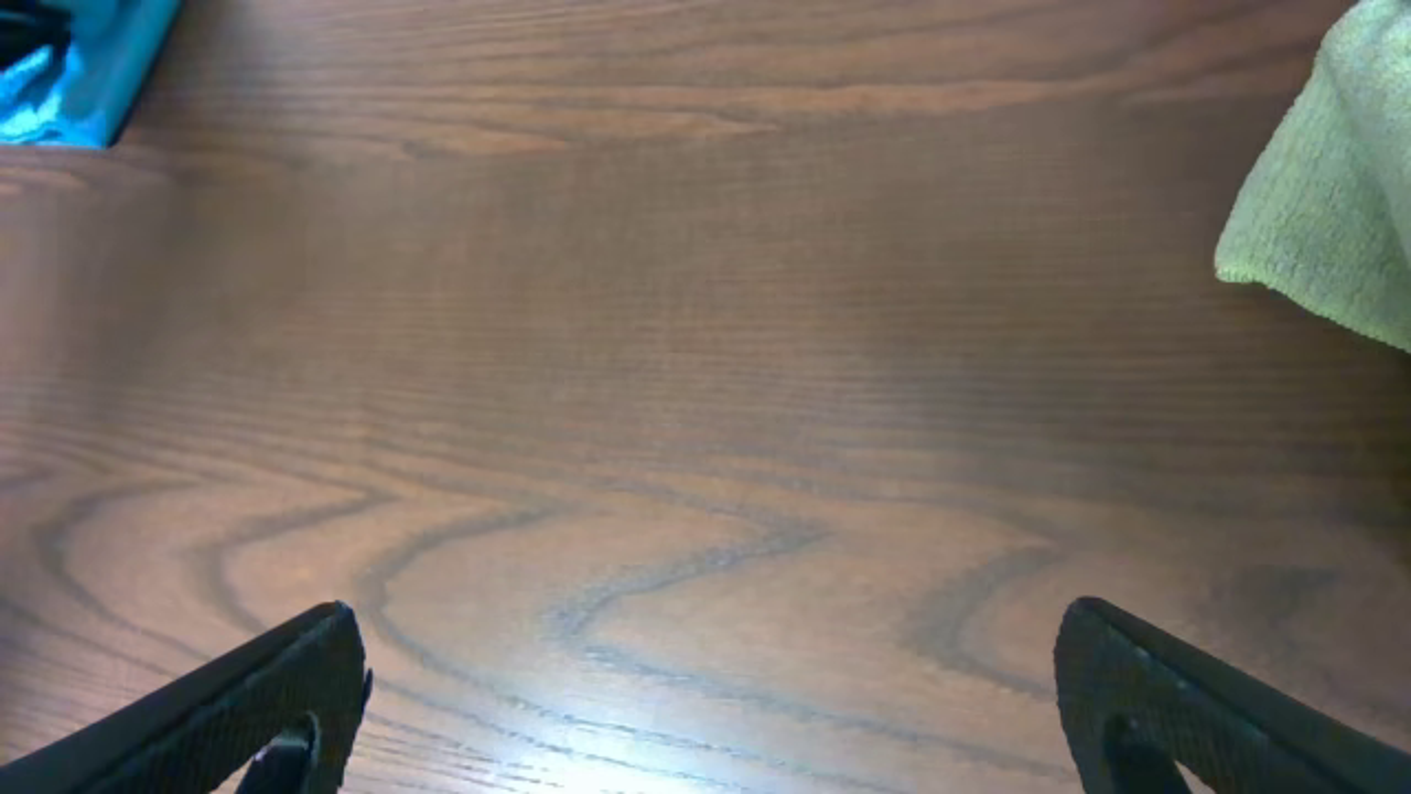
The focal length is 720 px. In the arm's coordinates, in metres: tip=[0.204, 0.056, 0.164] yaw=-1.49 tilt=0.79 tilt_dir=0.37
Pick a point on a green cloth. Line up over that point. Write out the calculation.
Green cloth: pixel (1315, 239)
Going straight down, the gripper lands at: (834, 644)
Offset right in the picture ≈ 0.168 m
Offset up in the picture ≈ 0.131 m
Picture right, in the arm's axes = (cos(yaw), sin(yaw)) = (cos(-1.49), sin(-1.49)) = (0.081, -0.997)
Picture up, in the arm's axes = (-sin(yaw), cos(yaw)) = (0.997, 0.081)
Move = offset right · picture right + offset up · picture up = 0.168 · (0.081, -0.997) + 0.131 · (0.997, 0.081) = (0.144, -0.157) m
Target = tip + move = (0.204, 0.056) + (0.144, -0.157) = (0.348, -0.101) m
Distance to move = √(0.144² + (-0.157)²) = 0.213 m
Lined up already (within 0.02 m)? 0.213 ≥ 0.02, so no
